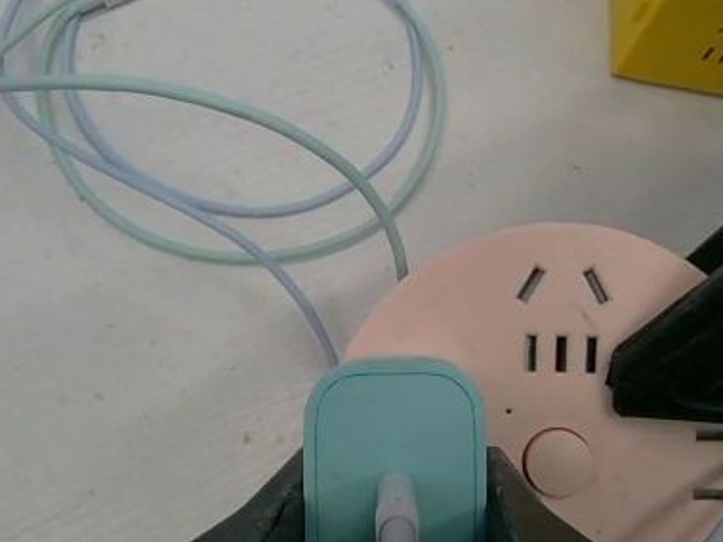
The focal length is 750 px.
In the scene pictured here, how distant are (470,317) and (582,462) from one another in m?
0.038

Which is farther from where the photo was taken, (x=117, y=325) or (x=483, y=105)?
(x=483, y=105)

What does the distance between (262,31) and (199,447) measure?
0.477 ft

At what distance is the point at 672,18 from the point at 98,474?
0.229 m

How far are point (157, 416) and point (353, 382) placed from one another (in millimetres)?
126

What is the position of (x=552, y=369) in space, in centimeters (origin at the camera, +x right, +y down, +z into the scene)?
(3.9, 2.0, 14.9)

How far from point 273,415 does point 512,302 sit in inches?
3.88

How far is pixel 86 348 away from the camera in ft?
0.744

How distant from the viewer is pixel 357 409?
0.111 meters

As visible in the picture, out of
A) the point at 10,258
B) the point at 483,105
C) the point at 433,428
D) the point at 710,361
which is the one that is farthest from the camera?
the point at 483,105

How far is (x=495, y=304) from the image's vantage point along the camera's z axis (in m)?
0.151

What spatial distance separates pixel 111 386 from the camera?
22.3 cm

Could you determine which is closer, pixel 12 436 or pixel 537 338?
pixel 537 338

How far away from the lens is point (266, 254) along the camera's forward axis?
9.52 inches

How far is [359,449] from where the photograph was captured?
0.362 feet

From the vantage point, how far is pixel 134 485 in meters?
0.213

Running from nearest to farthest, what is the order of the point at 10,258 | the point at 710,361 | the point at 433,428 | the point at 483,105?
the point at 433,428, the point at 710,361, the point at 10,258, the point at 483,105

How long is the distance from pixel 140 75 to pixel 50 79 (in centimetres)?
2.7

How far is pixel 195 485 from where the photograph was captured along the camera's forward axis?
214mm

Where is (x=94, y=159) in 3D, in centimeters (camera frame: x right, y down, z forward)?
(-8.4, -3.5, 25.0)

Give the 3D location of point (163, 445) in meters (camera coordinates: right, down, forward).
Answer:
(-0.057, 0.051, 0.218)

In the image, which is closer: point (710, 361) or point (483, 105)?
point (710, 361)

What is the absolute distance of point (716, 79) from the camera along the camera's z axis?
0.269 meters
